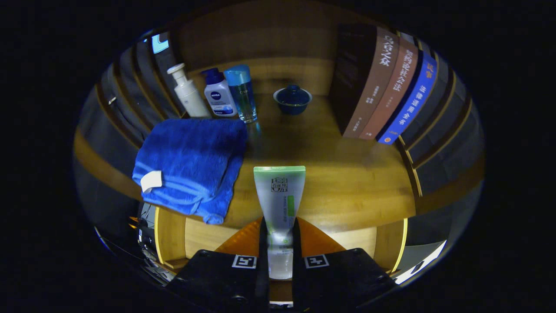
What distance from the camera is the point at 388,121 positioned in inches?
7.56

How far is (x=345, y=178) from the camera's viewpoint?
20.9 centimetres

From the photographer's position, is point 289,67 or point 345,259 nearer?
point 345,259

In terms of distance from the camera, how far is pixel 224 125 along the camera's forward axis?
194 millimetres

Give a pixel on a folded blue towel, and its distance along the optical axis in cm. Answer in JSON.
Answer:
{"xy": [191, 161], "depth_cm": 16.2}

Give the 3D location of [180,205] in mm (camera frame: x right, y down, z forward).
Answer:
(-151, 75, 165)

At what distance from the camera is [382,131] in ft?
0.72

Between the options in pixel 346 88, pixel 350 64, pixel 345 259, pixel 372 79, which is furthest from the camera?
pixel 346 88

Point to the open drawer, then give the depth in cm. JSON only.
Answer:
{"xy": [204, 237], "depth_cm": 25.9}

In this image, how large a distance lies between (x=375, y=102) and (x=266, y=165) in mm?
208

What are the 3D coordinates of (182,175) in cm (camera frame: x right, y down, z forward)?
(-12.7, 2.0, 15.1)

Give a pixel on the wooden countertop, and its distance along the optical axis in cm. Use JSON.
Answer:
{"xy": [347, 182], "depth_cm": 20.5}

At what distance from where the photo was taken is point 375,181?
202mm

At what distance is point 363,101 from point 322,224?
8.37 inches

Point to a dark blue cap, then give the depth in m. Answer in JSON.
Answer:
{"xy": [213, 76], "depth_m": 0.186}

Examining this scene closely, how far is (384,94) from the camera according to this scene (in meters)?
0.14

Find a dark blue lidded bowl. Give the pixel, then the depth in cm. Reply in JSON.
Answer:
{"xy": [292, 100], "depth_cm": 24.0}

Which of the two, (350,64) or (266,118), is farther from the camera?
(266,118)

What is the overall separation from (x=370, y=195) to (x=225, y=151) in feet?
0.76

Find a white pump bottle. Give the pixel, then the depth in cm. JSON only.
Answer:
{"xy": [187, 91], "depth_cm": 18.8}

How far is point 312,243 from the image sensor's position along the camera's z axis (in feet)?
0.27

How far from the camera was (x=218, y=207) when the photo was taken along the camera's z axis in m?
0.17

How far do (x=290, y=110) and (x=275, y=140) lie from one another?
0.251 feet
